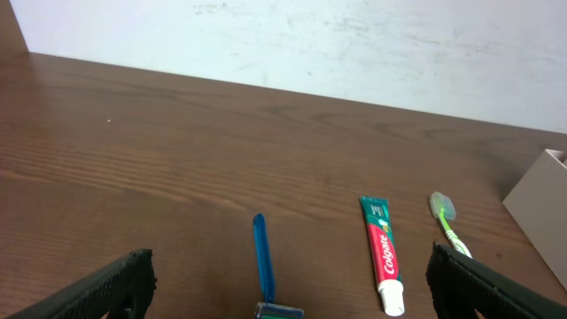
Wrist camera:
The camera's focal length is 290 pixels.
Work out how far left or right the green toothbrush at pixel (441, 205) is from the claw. right by 19.3 cm
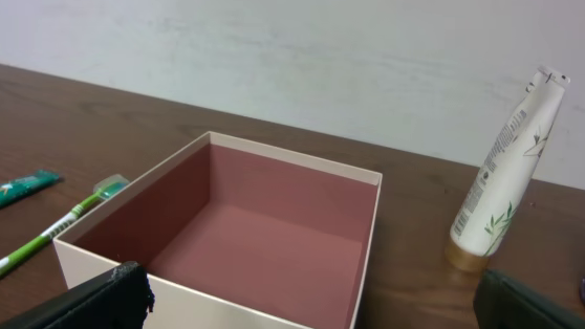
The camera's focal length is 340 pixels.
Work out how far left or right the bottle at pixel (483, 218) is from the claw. right by 16.8 cm
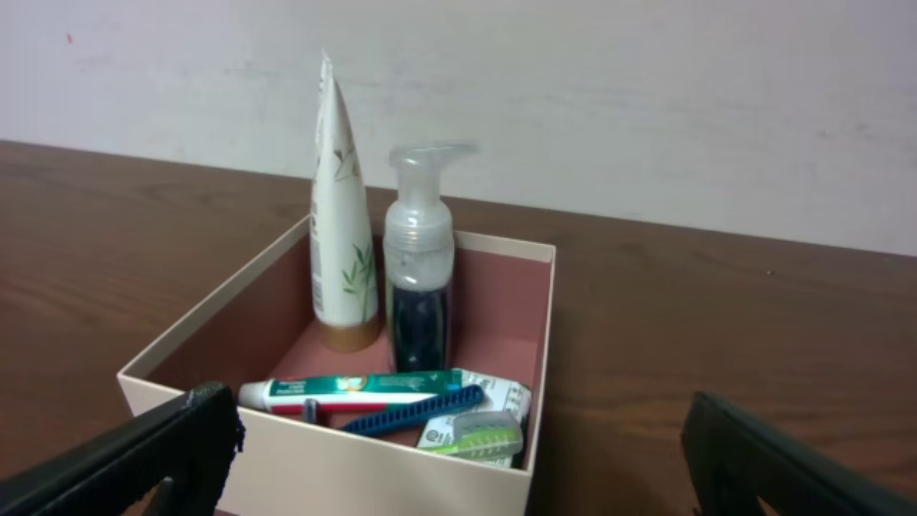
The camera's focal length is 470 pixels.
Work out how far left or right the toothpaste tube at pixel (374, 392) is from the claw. left by 4.8 cm
